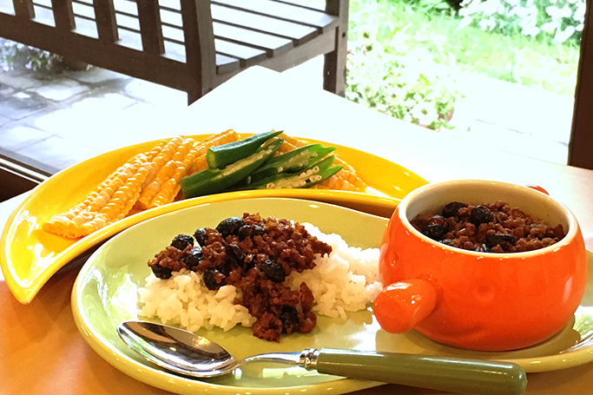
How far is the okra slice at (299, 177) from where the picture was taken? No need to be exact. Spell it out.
Sixty centimetres
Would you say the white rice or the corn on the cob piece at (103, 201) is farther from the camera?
The corn on the cob piece
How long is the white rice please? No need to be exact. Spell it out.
Twelve centimetres
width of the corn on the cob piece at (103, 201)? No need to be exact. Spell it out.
Two centimetres
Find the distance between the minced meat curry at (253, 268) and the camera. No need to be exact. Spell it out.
Forty-nine centimetres
